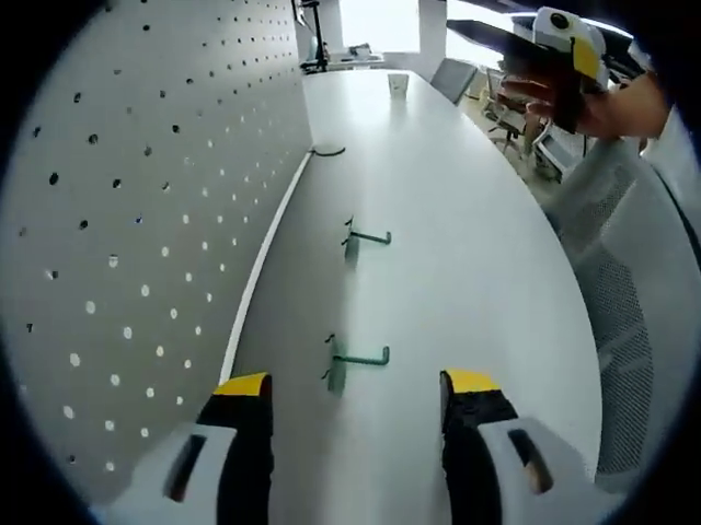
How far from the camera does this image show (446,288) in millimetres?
188

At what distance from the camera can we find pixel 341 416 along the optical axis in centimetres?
13.5

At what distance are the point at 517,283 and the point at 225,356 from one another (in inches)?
10.51

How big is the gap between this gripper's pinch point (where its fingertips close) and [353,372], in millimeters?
38

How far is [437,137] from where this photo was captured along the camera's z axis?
14.69 inches

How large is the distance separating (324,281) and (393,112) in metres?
0.498

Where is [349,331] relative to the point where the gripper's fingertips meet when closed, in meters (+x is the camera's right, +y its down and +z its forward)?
(0.000, -0.001, 0.048)

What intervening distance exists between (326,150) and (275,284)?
0.260 meters

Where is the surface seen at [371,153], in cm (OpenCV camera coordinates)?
(2.8, -17.9, 33.5)

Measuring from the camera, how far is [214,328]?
144mm

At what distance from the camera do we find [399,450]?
0.117 meters

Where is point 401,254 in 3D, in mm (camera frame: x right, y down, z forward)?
(44, -12, 213)

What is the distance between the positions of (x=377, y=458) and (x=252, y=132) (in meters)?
0.281

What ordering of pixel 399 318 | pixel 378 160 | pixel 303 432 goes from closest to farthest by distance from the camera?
pixel 303 432, pixel 399 318, pixel 378 160

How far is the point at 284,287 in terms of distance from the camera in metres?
0.200

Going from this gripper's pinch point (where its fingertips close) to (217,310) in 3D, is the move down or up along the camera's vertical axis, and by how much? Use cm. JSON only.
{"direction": "up", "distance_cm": 1.8}

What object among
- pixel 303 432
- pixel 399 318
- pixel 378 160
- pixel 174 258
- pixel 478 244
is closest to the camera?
pixel 174 258

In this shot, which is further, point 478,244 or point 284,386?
point 478,244

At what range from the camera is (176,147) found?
9.2cm

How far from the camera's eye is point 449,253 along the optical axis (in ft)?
0.686

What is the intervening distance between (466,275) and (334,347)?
0.430ft

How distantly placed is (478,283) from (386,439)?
0.149 metres

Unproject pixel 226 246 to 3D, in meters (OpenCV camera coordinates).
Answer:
(-0.099, -0.016, 0.160)

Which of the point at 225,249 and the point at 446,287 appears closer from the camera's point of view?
the point at 225,249

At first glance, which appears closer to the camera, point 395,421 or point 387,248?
point 395,421

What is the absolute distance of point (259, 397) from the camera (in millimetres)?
84

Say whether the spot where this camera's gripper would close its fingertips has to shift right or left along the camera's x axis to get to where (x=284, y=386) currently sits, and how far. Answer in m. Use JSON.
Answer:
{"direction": "left", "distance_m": 0.048}
